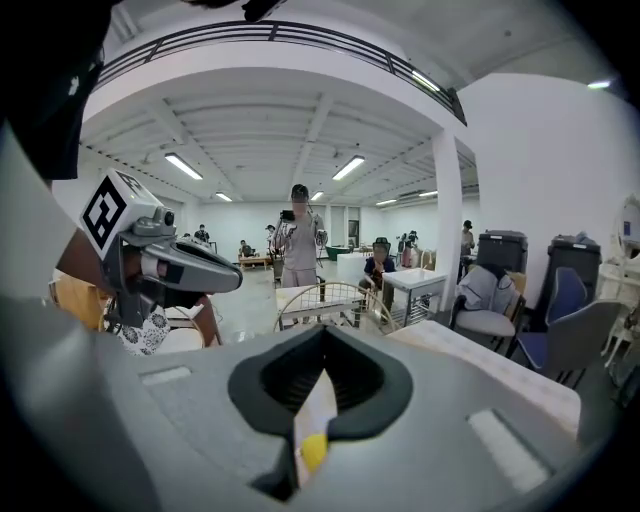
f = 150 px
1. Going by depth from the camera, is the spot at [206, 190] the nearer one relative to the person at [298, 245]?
no
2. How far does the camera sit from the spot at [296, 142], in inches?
about 83.6 in
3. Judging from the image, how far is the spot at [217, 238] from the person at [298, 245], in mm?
about 4627 mm
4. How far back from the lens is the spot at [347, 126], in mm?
about 1803 mm
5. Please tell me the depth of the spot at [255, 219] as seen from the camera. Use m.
about 4.877 m
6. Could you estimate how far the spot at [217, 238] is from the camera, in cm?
about 456.0 cm
